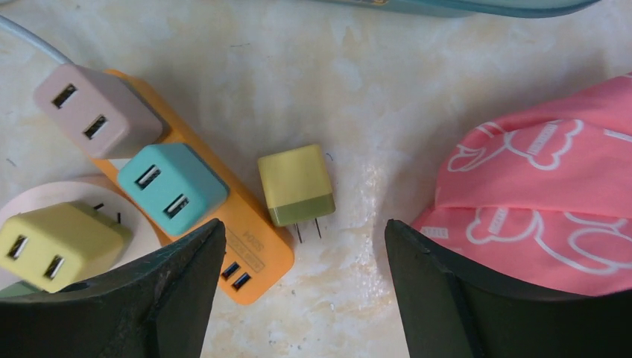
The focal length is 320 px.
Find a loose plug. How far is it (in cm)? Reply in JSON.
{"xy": [296, 185], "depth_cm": 19.7}
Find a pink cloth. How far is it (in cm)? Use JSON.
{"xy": [536, 186], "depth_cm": 15.0}
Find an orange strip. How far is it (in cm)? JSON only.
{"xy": [246, 246], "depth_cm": 19.5}
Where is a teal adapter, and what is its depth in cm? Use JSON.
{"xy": [171, 186], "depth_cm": 14.4}
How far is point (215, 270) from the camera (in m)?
0.132
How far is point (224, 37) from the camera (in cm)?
21.1
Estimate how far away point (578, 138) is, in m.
0.154
